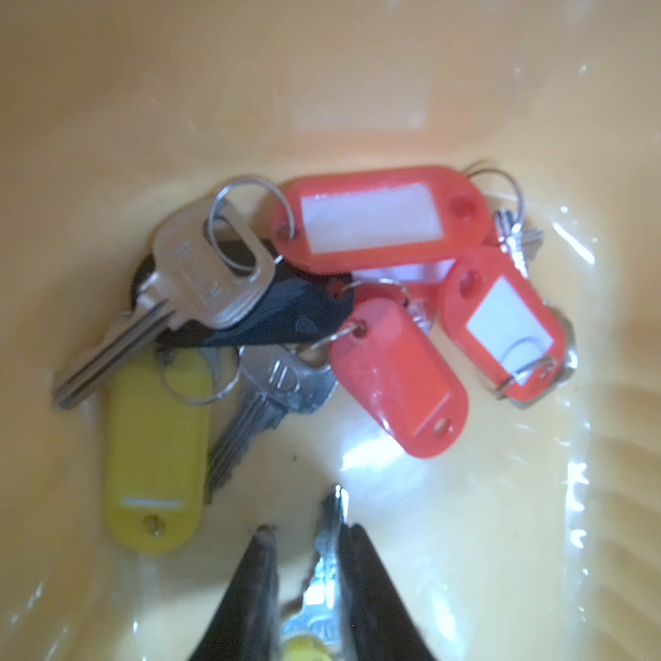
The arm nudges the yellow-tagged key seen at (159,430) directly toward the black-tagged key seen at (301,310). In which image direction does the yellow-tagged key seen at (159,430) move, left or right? Right
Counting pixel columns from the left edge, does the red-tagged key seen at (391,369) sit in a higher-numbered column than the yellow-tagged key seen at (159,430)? Yes
